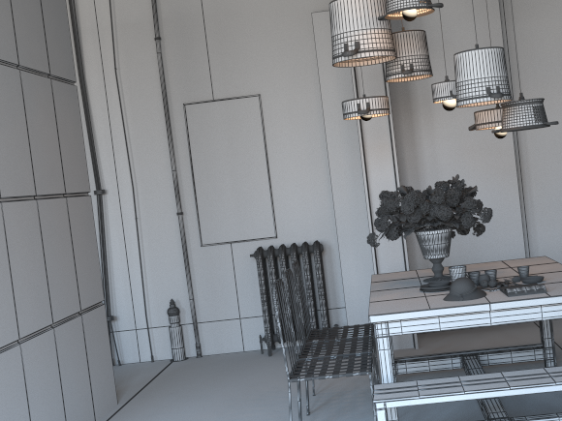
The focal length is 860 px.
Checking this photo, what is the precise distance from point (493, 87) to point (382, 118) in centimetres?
261

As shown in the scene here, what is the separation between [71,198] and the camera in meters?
6.10

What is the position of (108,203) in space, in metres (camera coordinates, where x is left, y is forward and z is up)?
(1.61, 8.14, 0.06)

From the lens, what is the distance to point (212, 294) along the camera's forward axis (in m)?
8.06

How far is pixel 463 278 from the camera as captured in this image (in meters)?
4.54

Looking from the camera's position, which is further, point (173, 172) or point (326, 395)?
point (173, 172)

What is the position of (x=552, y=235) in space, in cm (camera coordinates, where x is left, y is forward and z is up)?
(-247, 767, -23)

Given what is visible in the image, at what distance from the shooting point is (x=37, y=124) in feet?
18.6

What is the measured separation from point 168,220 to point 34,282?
2818 mm

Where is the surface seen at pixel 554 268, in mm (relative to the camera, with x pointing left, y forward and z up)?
(-1708, 5274, -363)

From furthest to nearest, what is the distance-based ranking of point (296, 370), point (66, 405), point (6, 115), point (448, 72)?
point (448, 72), point (66, 405), point (6, 115), point (296, 370)

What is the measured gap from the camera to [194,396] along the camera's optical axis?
6507mm

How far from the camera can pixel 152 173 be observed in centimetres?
808

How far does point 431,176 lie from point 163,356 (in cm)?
302

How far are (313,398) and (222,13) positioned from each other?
148 inches

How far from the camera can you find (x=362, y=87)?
23.6 feet

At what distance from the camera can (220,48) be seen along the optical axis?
26.1 ft

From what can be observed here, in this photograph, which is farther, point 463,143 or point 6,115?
point 463,143

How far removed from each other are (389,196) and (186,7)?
3437mm

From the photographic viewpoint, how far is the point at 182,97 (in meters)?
8.01

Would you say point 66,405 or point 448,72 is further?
point 448,72

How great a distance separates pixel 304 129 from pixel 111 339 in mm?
2685

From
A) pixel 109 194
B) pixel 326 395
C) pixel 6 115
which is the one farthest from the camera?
pixel 109 194
